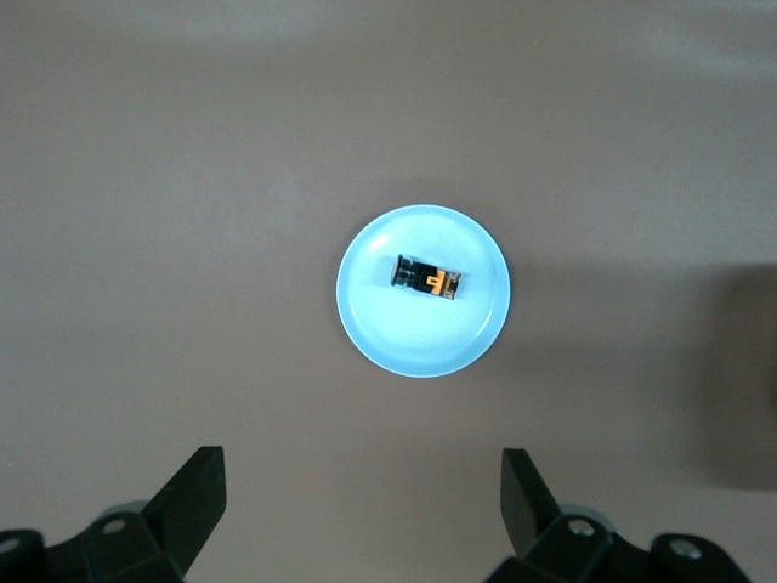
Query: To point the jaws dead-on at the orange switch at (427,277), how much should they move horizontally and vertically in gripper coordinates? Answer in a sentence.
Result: Aligning the claw with the orange switch at (427,277) in the end effector's frame takes 4.6 centimeters to the right and 5.4 centimeters up.
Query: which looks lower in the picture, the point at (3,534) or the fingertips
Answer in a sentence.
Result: The point at (3,534) is lower in the picture.
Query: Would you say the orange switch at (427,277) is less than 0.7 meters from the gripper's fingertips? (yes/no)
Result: Yes
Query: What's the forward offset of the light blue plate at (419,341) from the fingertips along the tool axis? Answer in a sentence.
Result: The forward offset of the light blue plate at (419,341) from the gripper's fingertips along the gripper's axis is 36.2 centimeters.
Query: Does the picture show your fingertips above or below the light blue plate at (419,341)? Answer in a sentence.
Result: The fingertips appear below the light blue plate at (419,341) in the picture.
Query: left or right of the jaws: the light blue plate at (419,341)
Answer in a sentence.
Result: Horizontally, the light blue plate at (419,341) is offset from the gripper to the right.
